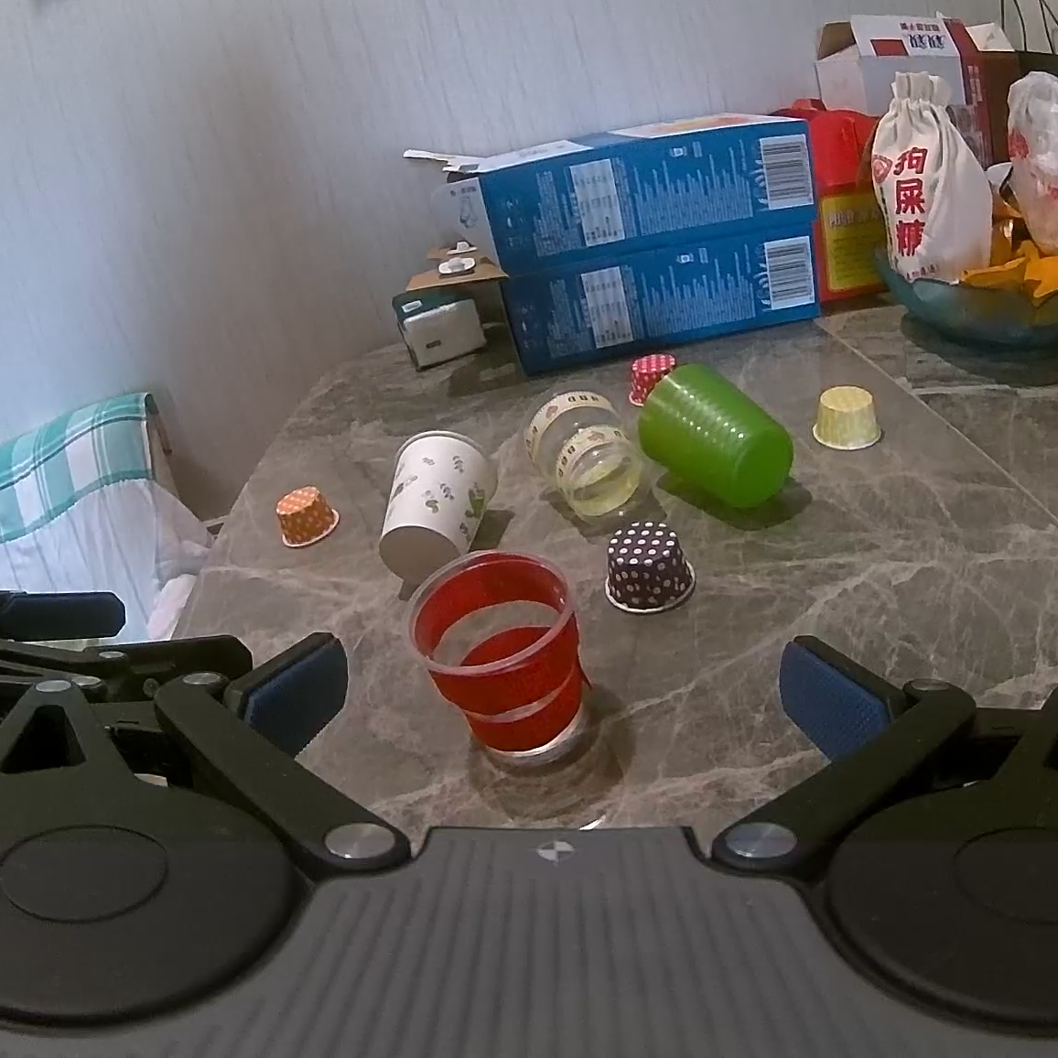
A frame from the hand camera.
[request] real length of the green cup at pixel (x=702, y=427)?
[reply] 3.9 inches
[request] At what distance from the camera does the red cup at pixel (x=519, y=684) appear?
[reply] 10.2 inches
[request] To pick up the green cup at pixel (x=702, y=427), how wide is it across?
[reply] 2.5 inches
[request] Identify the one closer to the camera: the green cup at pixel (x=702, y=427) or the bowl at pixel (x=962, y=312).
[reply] The green cup
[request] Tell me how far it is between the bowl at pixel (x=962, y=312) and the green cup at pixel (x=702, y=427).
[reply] 10.7 inches
